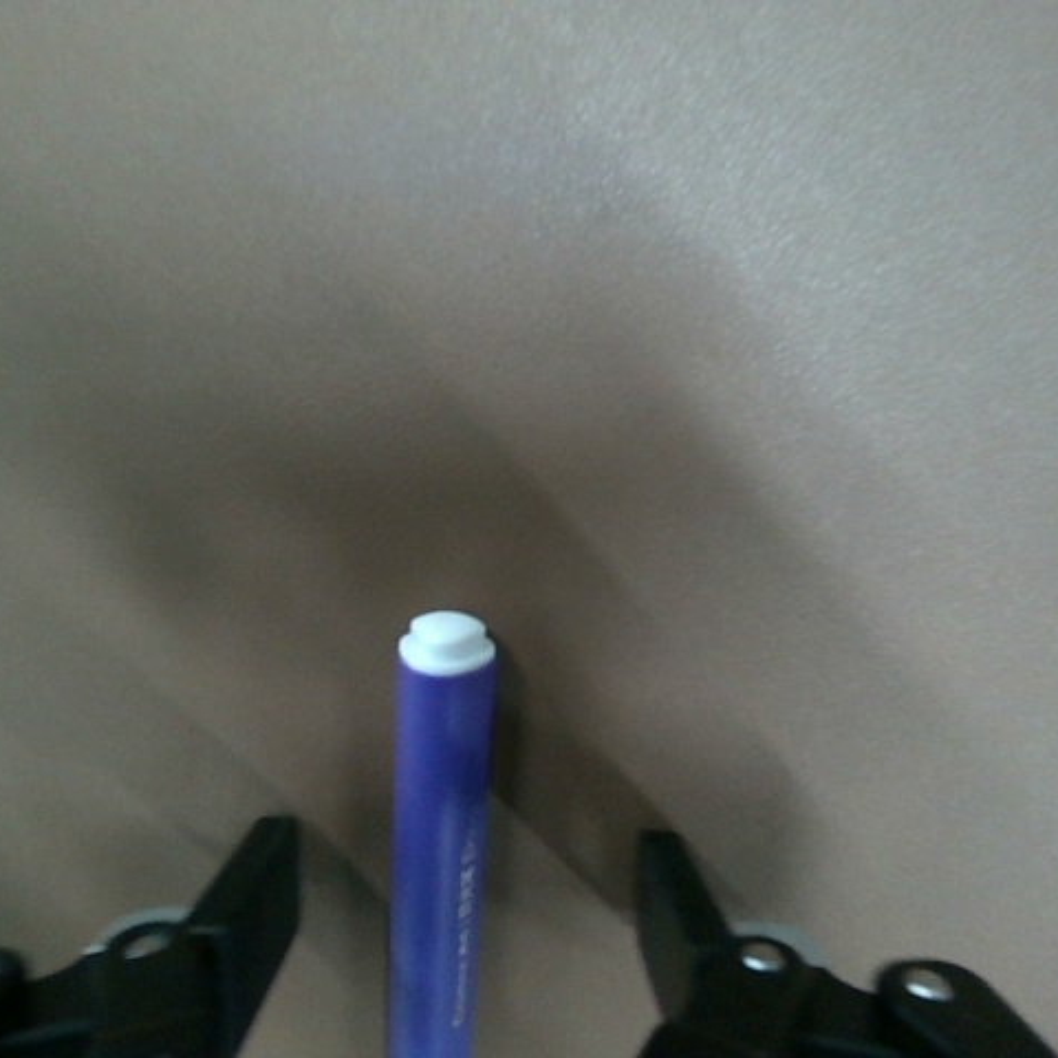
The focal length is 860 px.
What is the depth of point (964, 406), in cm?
12.0
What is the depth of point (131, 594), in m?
0.137
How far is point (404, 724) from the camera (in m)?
0.128
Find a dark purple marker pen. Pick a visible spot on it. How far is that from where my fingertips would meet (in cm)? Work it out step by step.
Where the fingertips would meet: pixel (466, 861), depth ~ 16.4 cm
Dark purple marker pen: pixel (441, 849), depth ~ 13.0 cm
Forward = object depth - fingertip depth = 13.0 - 16.4 = -3.4 cm
Right of the fingertips ~ -0.2 cm
Down from the fingertips ~ -1.5 cm
Total distance = sqrt(forward**2 + right**2 + down**2) = sqrt((-3.4)**2 + (-0.2)**2 + (-1.5)**2) = 3.7 cm
